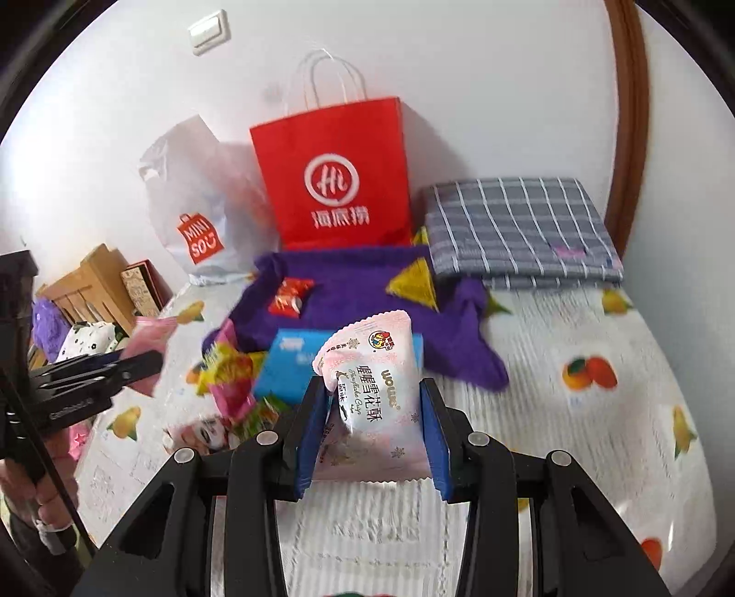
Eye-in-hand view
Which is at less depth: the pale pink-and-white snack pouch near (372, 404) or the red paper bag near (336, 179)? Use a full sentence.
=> Out of the pale pink-and-white snack pouch near (372, 404) and the red paper bag near (336, 179), closest to the camera is the pale pink-and-white snack pouch.
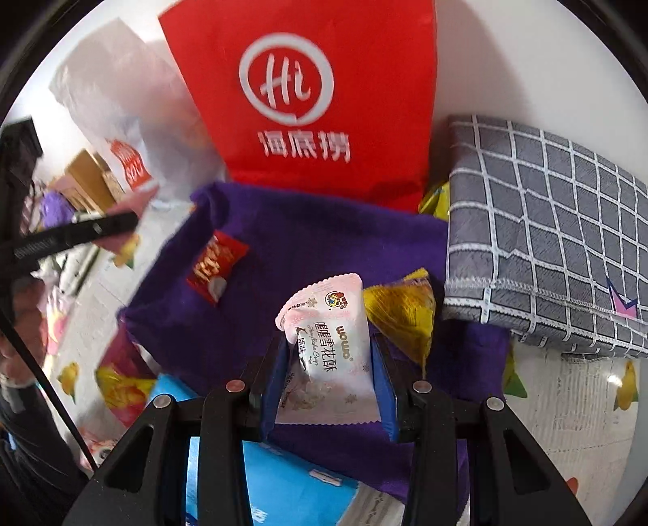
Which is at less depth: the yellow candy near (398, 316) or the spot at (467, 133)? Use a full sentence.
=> Out of the yellow candy near (398, 316) and the spot at (467, 133), closest to the camera is the yellow candy near (398, 316).
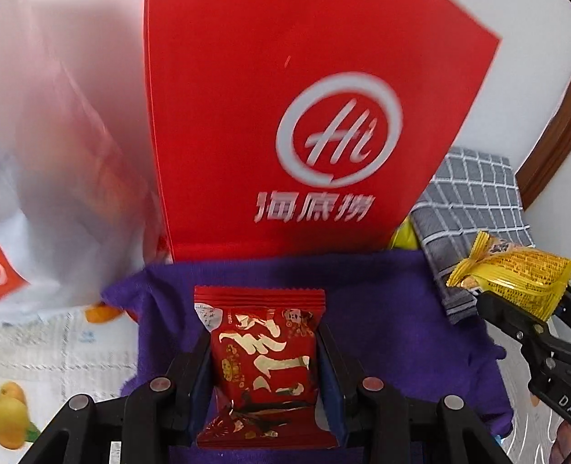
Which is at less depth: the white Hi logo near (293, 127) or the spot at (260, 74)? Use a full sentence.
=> Out of the white Hi logo near (293, 127) and the spot at (260, 74), closest to the camera is the spot at (260, 74).
